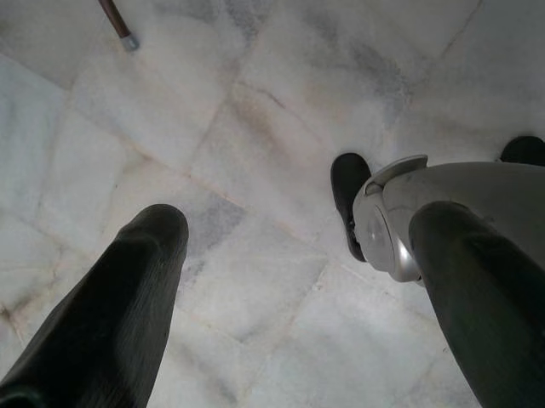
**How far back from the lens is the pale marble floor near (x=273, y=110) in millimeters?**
The z-distance from the camera to the pale marble floor near (x=273, y=110) is 593 mm.

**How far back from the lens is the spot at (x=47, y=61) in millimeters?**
The z-distance from the camera to the spot at (x=47, y=61) is 630 mm.

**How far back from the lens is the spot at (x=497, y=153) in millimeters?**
The z-distance from the camera to the spot at (x=497, y=153) is 561 mm.

